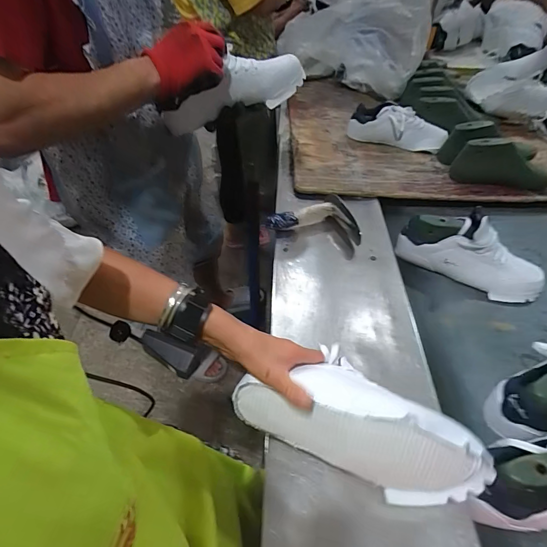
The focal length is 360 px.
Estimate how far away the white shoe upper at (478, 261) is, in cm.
67.3
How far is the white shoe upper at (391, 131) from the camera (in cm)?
98.2
